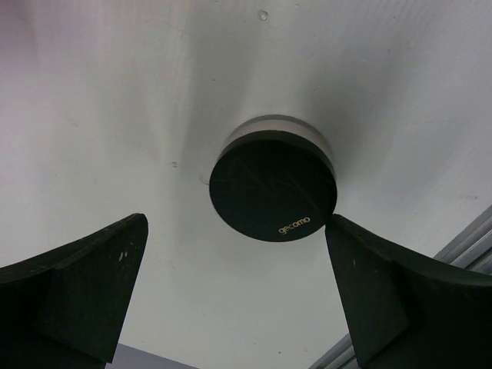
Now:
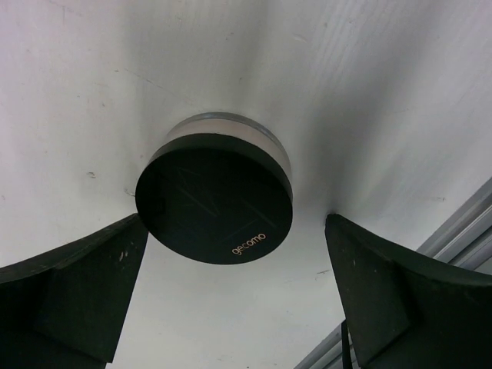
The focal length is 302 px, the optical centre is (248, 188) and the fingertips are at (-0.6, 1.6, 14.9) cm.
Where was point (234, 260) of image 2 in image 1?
[279, 238]
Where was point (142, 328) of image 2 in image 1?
[184, 308]
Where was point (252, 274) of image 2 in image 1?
[293, 257]
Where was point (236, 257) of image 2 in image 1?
[281, 236]
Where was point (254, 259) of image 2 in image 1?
[297, 238]
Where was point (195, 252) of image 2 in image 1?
[248, 230]
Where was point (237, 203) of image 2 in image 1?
[291, 189]
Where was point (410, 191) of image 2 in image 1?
[444, 189]
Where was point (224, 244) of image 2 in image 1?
[273, 224]
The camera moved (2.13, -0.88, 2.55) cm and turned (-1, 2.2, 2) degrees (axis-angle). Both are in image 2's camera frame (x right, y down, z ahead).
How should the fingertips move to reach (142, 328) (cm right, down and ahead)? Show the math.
Same point in image 1: (184, 308)
Lens distortion: small
Corrected for the turn = (184, 308) rotated by (1, -2.2, -2) degrees = (176, 305)
Shift in x = 176 - 142 = 34 px
Pixels from centre = 176 - 248 = -72 px
Depth = (focal length · move right - pixels from centre · move ahead) / shift = (302 · 2.13 - (-72) · 2.55) / 34 = (643.26 - (-183.6)) / 34 = 826.86 / 34 = 24.3 cm
Right of the camera ≈ -8.6 cm
Down from the camera ≈ 11.4 cm
From the fingertips = (right, down, depth) - fingertips = (-8.6, 11.4, 24.3) - (-0.6, 1.6, 14.9) = (-8.0, 9.8, 9.4) cm
Would closing now pinch that exact spot? no
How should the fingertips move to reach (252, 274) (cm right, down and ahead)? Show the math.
Same point in image 1: (293, 257)
Lens distortion: small
Corrected for the turn = (293, 257) rotated by (1, -2.2, -2) degrees = (283, 250)
Shift in x = 283 - 252 = 31 px
Pixels from centre = 283 - 248 = 35 px
Depth = (focal length · move right - pixels from centre · move ahead) / shift = (302 · 2.13 - 35 · 2.55) / 31 = (643.26 - 89.25) / 31 = 554.01 / 31 = 17.9 cm
Right of the camera = (x - centre x) · depth / focal length = (252 - 248) · 17.9 / 302 = 0.2 cm
Down from the camera = (y - centre y) · depth / focal length = (274 - 188) · 17.9 / 302 = 5.1 cm
From the fingertips = (right, down, depth) - fingertips = (0.2, 5.1, 17.9) - (-0.6, 1.6, 14.9) = (0.8, 3.5, 3.0) cm
Would closing now pinch that exact spot? no
